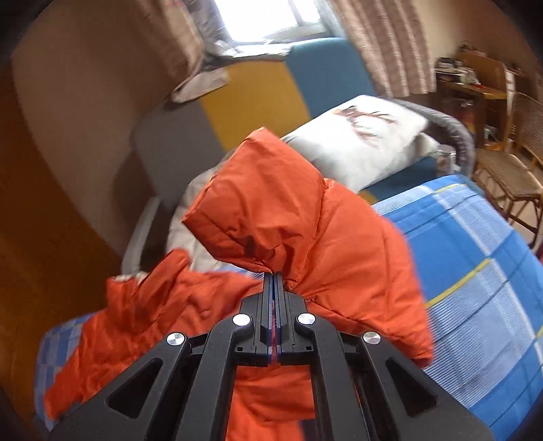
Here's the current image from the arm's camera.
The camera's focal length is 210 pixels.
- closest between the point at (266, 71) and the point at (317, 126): The point at (317, 126).
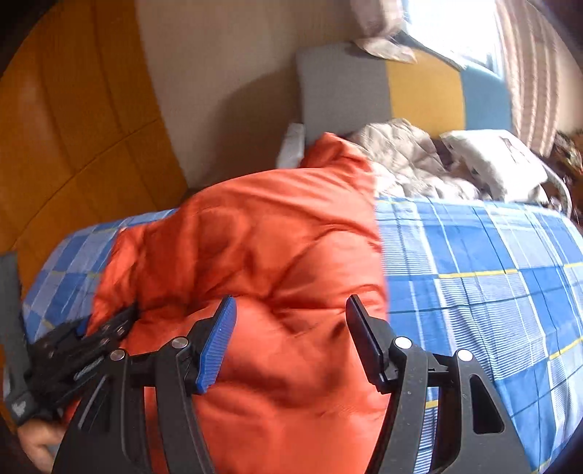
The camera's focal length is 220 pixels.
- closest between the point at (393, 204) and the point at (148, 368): The point at (148, 368).
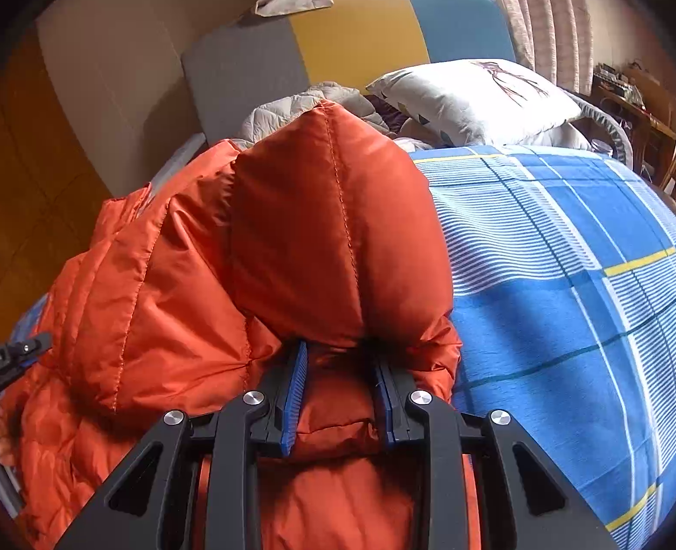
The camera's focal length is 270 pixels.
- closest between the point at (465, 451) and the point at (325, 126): The point at (465, 451).
